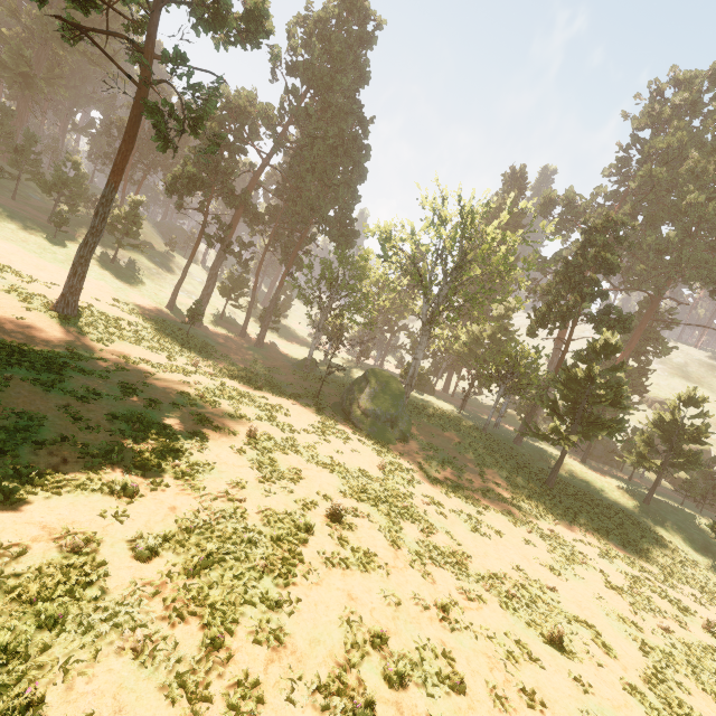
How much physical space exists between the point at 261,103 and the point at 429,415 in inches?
1487

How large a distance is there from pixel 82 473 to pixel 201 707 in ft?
25.1

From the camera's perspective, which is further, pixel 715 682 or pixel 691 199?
pixel 691 199

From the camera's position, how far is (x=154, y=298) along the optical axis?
1634 inches

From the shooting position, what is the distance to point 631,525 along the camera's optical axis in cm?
2872

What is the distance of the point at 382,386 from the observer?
1309 inches

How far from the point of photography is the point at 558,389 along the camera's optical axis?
31.6 metres

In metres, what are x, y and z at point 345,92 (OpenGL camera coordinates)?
(-1.33, 27.51, -37.06)

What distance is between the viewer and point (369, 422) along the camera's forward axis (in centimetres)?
3027

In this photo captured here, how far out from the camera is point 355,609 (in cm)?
1025

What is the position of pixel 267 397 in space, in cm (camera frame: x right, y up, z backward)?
(-667, -294, -2650)

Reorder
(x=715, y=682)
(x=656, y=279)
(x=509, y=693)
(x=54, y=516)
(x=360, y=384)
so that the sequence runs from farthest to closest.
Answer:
(x=656, y=279)
(x=360, y=384)
(x=715, y=682)
(x=509, y=693)
(x=54, y=516)

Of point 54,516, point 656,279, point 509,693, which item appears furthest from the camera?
point 656,279

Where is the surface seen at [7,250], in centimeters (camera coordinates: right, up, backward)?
(-3008, 926, -3070)

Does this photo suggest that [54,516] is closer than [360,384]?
Yes

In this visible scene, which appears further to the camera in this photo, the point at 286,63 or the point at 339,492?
the point at 286,63

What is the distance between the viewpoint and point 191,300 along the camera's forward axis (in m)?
49.5

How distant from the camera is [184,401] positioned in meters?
19.4

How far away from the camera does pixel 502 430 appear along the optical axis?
141 feet

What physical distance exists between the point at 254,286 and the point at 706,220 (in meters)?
53.2

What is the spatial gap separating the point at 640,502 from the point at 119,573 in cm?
4144

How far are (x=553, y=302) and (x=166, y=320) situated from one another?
37361 mm

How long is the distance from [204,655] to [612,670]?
46.2ft
